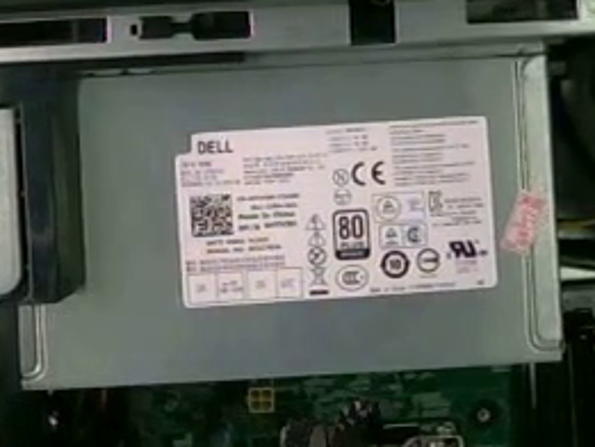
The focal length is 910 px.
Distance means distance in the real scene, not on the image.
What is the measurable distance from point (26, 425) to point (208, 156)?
0.089 meters

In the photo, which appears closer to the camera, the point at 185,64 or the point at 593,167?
the point at 185,64

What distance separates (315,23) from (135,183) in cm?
5.9

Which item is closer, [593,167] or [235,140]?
[235,140]

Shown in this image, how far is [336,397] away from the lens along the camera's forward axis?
37.2 cm

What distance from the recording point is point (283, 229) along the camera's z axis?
22.4 centimetres

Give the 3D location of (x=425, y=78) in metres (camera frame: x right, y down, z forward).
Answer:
(0.031, -0.036, 0.221)

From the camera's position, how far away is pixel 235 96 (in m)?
0.220

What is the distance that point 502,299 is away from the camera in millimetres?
228

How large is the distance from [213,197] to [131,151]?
0.023 metres

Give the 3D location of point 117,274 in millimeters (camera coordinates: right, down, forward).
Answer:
(-44, 12, 223)

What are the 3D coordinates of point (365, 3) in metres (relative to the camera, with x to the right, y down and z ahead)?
(0.016, -0.052, 0.210)

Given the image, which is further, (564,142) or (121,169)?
(564,142)

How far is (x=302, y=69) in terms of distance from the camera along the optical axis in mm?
219

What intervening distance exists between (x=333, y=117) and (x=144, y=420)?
0.194 m

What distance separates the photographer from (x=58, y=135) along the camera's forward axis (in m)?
0.214

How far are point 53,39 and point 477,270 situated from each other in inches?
4.60

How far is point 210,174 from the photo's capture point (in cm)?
22.2

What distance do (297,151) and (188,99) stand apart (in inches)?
1.17

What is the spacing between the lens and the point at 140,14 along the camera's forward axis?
0.207 metres

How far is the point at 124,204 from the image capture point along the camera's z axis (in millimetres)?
221
